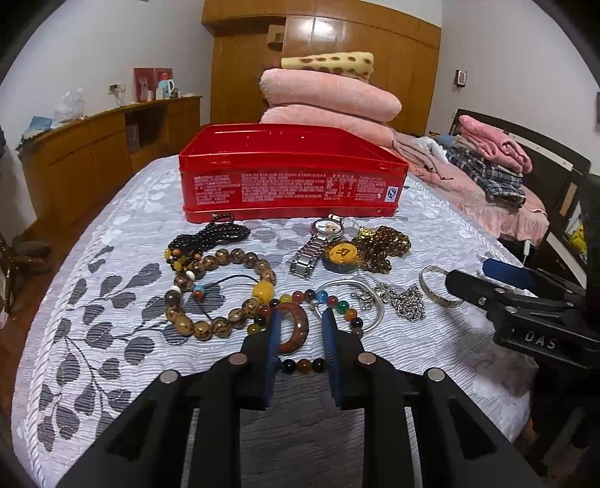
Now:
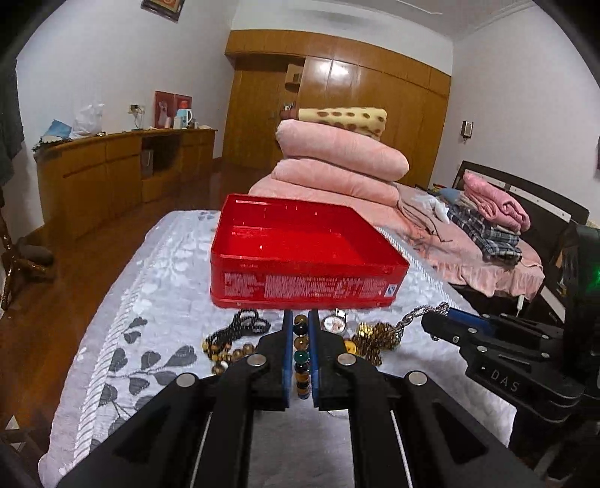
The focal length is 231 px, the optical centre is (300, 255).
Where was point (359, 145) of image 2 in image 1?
[347, 88]
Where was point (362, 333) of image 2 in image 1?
[363, 236]
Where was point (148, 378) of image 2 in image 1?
[105, 304]
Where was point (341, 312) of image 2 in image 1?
[336, 217]
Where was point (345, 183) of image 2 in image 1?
[336, 125]
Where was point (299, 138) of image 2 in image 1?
[284, 85]
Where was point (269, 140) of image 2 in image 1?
[257, 101]
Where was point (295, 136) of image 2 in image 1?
[279, 83]
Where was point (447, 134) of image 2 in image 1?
[440, 85]
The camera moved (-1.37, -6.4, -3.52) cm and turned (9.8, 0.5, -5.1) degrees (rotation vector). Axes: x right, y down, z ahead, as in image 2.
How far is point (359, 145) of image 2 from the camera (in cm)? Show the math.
Match in image 1: (347, 88)
Lens distortion: too large to triangulate
Estimated depth: about 94.0 cm
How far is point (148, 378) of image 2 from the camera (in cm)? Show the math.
Match in image 1: (105, 304)
Lens distortion: too large to triangulate
Estimated depth: about 14.5 cm
